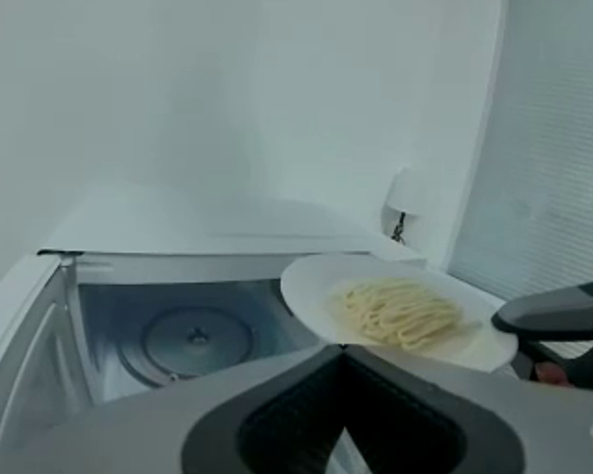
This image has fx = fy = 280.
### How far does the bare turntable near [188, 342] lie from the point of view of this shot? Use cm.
roughly 43.3 centimeters

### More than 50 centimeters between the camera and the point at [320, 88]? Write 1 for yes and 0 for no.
1

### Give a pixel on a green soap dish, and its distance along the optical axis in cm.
can't see any green soap dish

